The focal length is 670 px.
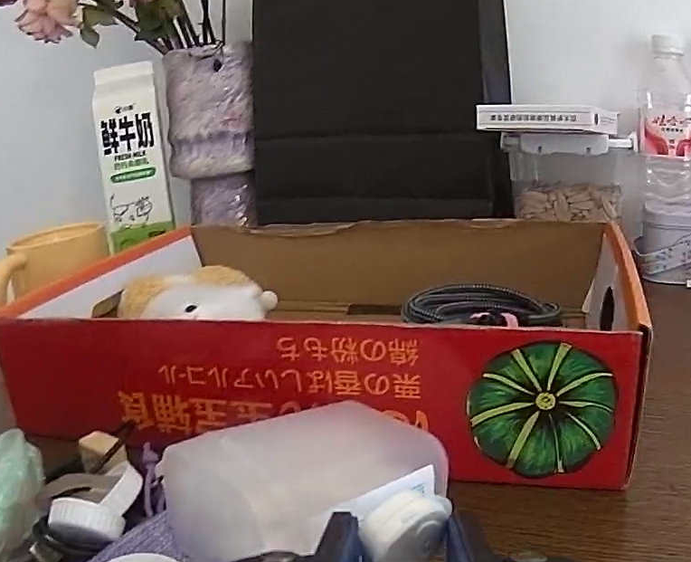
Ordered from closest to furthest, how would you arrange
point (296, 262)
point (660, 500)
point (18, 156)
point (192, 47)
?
point (660, 500), point (296, 262), point (192, 47), point (18, 156)

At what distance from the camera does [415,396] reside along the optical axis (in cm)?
26.2

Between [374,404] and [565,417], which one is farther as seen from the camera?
[374,404]

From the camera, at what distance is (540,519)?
23.9cm

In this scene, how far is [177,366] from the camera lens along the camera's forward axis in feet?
0.964

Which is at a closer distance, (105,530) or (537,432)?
(105,530)

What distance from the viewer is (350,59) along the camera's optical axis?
635 mm

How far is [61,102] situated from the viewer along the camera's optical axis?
949mm

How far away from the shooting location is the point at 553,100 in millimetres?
663

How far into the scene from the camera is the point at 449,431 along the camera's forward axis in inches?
10.33

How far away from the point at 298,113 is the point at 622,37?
0.339 metres

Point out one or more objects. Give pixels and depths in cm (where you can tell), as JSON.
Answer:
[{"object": "purple cloth", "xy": [154, 537], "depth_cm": 22.4}, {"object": "frosted jar", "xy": [302, 481]}, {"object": "small white cap", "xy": [402, 545], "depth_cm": 12.6}]

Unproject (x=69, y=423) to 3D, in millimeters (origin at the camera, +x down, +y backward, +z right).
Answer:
(71, -331, -148)

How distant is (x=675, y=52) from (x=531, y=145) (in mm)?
189

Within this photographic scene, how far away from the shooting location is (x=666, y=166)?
582 mm

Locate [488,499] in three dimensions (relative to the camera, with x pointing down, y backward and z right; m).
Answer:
(0.087, -0.256, 0.057)

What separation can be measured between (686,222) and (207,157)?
1.592ft

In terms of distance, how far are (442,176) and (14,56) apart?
0.785 meters
